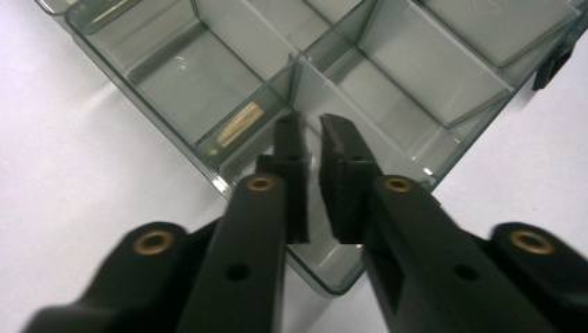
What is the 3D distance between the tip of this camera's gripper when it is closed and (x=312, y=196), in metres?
0.03

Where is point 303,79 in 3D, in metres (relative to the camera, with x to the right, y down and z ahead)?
(0.003, -0.033, 0.113)

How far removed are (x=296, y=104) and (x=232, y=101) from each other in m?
0.03

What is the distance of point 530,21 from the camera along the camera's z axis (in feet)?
0.43

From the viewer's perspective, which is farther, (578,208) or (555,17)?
(578,208)

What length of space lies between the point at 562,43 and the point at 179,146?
0.543ft

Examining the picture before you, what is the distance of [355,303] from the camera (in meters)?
0.13

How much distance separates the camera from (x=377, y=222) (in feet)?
0.24

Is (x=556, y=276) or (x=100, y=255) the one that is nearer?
(x=556, y=276)

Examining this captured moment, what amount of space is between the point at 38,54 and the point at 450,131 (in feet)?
0.65

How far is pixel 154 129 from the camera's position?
0.14 m

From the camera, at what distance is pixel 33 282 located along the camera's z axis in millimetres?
118

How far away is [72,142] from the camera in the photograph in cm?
13.1

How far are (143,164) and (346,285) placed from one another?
100mm

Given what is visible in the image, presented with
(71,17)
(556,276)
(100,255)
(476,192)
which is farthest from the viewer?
(476,192)

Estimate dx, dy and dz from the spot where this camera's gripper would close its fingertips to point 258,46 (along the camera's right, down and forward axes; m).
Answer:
(-0.019, -0.044, 0.015)

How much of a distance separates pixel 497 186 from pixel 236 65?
0.458 feet

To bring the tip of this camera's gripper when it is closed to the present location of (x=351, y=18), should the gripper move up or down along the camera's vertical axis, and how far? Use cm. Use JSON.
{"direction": "up", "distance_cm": 5.3}

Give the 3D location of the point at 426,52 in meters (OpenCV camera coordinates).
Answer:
(0.055, -0.047, 0.124)

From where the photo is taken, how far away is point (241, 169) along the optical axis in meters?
0.14

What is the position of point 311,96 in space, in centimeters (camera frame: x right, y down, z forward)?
(0.7, -2.8, 11.8)

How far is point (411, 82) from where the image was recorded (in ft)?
0.47

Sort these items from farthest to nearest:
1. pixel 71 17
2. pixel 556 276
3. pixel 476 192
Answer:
pixel 476 192 > pixel 71 17 > pixel 556 276

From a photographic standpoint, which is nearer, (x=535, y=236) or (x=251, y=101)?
(x=535, y=236)

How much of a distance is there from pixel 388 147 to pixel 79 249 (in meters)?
0.13

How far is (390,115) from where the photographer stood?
14.8cm

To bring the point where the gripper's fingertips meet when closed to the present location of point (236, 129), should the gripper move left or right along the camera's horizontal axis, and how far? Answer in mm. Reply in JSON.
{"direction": "left", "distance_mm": 26}
